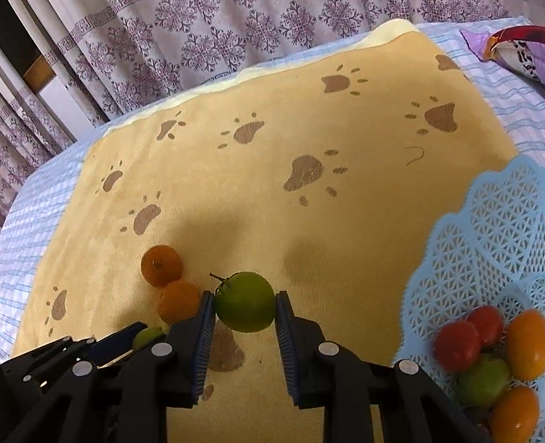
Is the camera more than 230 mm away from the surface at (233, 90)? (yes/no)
Yes
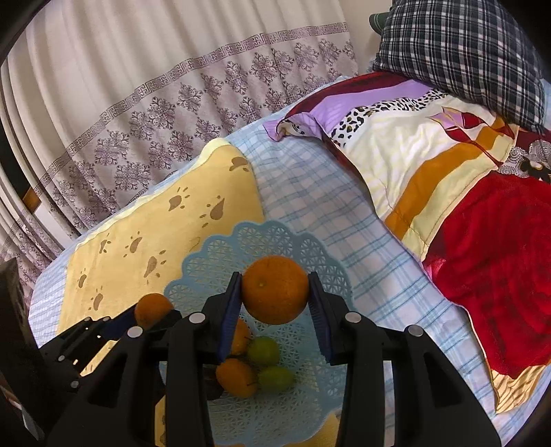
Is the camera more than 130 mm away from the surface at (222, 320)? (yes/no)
No
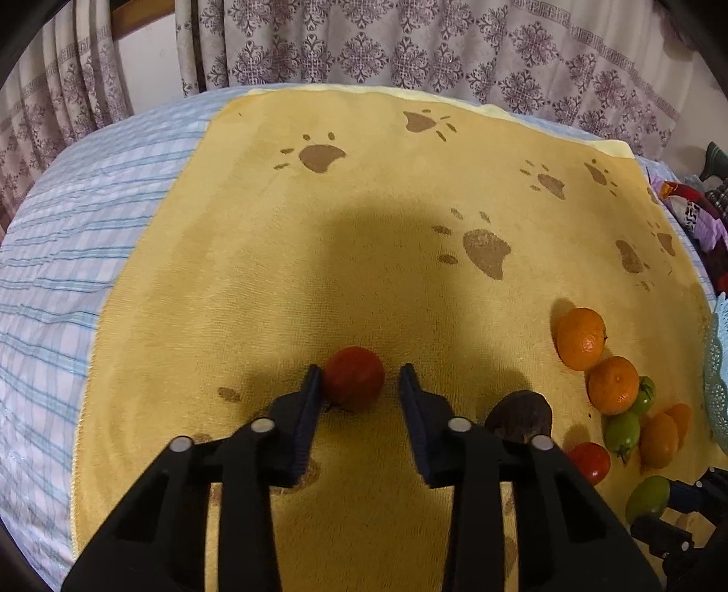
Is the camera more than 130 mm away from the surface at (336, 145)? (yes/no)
Yes
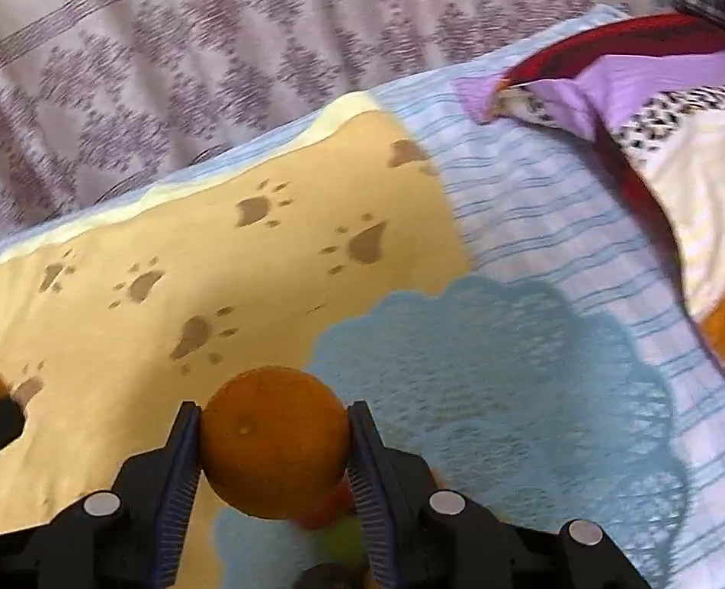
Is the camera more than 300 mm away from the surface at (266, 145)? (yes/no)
Yes
